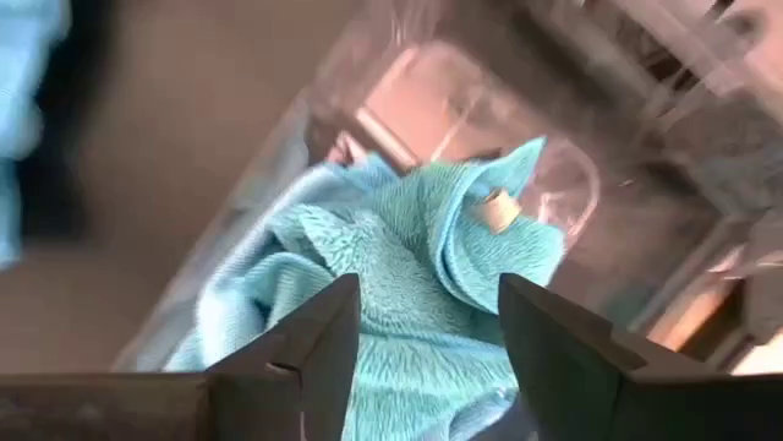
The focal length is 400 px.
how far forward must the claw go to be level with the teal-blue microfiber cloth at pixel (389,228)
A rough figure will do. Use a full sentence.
The teal-blue microfiber cloth at pixel (389,228) lies ahead of the gripper tips, along the gripper axis, by 7cm.

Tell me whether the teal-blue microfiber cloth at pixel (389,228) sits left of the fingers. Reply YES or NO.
YES

